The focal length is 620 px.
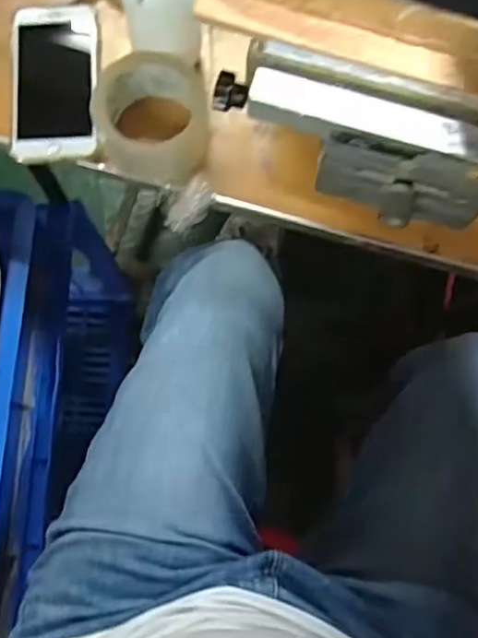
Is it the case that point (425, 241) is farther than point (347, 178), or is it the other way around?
point (425, 241)

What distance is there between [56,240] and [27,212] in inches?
3.99

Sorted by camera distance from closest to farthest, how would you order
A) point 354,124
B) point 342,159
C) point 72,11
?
point 354,124 → point 342,159 → point 72,11

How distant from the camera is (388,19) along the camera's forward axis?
0.324 m

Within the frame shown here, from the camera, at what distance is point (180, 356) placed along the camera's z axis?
518mm

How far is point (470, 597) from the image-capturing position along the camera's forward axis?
53.7 cm

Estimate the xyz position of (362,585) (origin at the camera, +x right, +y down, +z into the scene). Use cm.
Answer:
(10.6, 23.0, 53.2)

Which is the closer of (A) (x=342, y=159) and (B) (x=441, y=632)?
(A) (x=342, y=159)

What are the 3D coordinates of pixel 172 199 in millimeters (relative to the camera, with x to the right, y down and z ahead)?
(-60, -107, 557)

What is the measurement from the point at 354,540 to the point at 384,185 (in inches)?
13.76

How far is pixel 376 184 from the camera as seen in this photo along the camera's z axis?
1.320 feet

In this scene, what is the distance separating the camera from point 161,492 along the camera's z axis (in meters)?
0.493

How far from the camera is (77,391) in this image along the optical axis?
1.130 meters

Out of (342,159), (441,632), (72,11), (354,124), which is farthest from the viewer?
(72,11)

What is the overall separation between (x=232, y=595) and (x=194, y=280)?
0.264 metres

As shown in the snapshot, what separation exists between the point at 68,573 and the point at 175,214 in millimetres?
315

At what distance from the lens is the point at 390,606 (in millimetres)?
521

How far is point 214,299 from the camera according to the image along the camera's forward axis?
1.719 feet

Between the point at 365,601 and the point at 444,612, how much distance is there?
0.068 m

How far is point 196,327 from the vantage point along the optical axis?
521 millimetres

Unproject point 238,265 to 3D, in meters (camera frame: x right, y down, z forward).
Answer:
(-0.001, -0.046, 0.539)

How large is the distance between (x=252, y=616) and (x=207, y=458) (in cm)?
12.6
